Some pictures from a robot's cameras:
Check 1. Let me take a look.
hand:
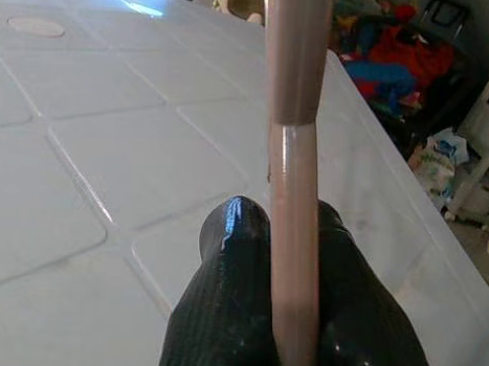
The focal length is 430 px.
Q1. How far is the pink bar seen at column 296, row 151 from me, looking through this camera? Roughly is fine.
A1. About 6 centimetres

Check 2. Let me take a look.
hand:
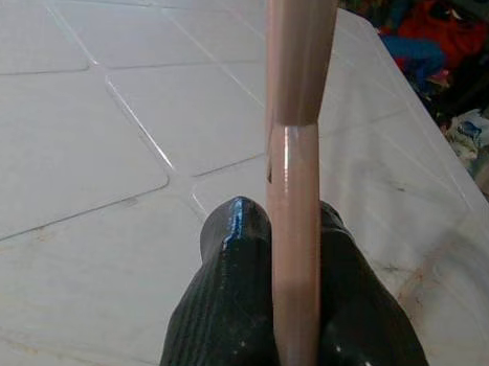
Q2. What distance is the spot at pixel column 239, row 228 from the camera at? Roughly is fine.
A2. About 8 centimetres

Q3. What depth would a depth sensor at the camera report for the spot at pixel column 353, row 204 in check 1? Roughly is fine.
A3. About 31 centimetres

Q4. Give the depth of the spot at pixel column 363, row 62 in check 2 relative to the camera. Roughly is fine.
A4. About 53 centimetres

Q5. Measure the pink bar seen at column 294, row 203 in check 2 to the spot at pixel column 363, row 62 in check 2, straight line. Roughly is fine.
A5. About 51 centimetres

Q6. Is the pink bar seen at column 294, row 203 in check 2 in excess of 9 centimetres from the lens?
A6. No

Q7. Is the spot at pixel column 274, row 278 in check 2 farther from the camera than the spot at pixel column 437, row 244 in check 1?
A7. No

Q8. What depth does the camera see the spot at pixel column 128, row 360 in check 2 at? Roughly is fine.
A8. About 13 centimetres

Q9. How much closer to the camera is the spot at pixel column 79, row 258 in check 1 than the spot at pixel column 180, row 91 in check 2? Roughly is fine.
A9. 10 centimetres

